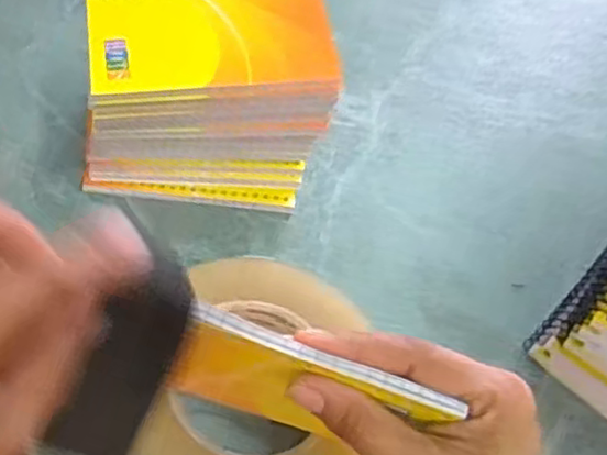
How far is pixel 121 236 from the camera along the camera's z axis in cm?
24.2

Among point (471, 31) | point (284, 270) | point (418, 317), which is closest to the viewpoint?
point (284, 270)

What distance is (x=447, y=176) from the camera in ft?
1.679

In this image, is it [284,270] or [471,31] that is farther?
[471,31]

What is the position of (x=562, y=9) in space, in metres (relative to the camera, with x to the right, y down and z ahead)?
(0.182, -0.160, 0.616)

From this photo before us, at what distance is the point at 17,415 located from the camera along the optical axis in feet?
0.712

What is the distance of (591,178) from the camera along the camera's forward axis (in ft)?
1.714

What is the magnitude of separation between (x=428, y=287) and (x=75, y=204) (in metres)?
0.217

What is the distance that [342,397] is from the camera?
29.0cm

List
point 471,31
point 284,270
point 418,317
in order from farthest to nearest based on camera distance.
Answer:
point 471,31 > point 418,317 > point 284,270

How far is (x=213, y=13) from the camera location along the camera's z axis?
0.422 metres

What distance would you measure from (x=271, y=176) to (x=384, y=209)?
0.074 metres

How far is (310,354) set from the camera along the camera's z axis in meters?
0.286

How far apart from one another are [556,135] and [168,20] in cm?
27.0

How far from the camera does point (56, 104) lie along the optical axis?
488mm

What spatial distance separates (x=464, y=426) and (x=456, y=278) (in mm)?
194

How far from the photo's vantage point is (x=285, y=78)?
40.5cm

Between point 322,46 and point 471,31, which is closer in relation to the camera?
point 322,46

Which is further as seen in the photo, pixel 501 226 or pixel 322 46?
pixel 501 226

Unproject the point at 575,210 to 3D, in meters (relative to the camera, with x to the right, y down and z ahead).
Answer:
(0.159, -0.009, 0.508)

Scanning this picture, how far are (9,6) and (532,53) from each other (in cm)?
37.5

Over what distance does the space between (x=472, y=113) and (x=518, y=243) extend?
0.101 meters

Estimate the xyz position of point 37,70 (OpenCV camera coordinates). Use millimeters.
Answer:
(-185, -110, 499)
